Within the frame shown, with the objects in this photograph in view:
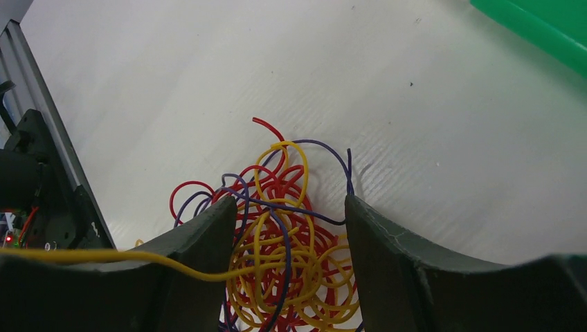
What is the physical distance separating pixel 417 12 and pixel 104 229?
30.7 cm

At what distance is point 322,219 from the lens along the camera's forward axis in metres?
0.174

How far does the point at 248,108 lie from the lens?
21.9cm

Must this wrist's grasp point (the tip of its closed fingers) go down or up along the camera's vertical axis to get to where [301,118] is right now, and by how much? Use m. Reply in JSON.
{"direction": "up", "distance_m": 0.049}

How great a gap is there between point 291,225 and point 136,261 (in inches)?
4.10

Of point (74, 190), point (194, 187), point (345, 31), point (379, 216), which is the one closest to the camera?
point (379, 216)

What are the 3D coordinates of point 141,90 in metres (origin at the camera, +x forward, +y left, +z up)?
(0.280, 0.142, 0.072)

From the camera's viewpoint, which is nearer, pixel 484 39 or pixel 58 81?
pixel 484 39

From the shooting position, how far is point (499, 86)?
0.149 meters

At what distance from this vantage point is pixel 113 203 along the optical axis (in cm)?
27.1

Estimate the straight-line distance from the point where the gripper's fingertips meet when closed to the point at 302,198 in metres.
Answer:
0.028

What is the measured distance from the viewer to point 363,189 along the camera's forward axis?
17.1 cm

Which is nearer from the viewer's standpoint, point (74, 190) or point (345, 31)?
point (345, 31)

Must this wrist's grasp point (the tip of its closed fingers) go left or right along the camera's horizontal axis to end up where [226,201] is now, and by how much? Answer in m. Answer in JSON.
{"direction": "left", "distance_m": 0.027}

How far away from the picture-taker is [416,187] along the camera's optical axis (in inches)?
6.26

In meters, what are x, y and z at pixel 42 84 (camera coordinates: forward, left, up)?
(0.376, 0.316, 0.105)

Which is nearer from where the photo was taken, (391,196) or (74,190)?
(391,196)

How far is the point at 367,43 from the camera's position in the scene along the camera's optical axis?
0.185 meters

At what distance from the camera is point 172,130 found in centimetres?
25.2

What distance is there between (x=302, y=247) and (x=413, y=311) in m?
0.093

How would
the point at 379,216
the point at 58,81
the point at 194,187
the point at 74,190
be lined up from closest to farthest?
the point at 379,216, the point at 194,187, the point at 74,190, the point at 58,81

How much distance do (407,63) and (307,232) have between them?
112 mm

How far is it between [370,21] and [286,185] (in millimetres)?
116

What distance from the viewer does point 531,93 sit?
143mm

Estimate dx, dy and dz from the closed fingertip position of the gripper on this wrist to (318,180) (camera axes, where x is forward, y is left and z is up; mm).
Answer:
(35, -18, 8)

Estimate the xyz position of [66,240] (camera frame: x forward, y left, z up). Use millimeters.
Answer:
(274, 208, -68)

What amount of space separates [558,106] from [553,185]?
3.7cm
